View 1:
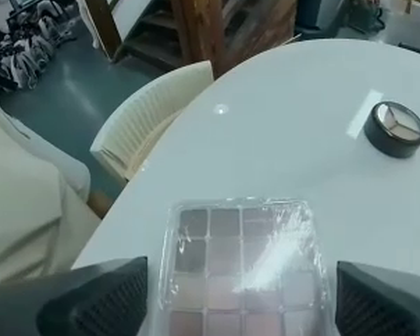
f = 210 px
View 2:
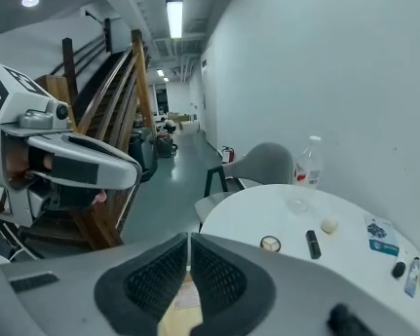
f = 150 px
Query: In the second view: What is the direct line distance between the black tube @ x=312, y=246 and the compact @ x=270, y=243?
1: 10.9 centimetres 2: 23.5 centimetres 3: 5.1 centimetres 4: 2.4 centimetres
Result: 1: 10.9 centimetres
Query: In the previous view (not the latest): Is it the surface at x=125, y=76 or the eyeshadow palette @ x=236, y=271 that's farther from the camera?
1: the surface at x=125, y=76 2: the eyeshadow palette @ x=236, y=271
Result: 1: the surface at x=125, y=76
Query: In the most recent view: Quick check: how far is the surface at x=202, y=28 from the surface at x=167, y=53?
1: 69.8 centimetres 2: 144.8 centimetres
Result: 2: 144.8 centimetres
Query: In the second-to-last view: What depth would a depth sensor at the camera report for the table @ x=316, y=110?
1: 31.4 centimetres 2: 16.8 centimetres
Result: 2: 16.8 centimetres
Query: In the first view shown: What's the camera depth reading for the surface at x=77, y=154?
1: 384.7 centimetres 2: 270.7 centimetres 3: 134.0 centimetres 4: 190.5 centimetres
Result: 3: 134.0 centimetres
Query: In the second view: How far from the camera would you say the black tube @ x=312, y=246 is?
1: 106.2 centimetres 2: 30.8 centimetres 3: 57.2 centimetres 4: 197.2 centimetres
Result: 2: 30.8 centimetres
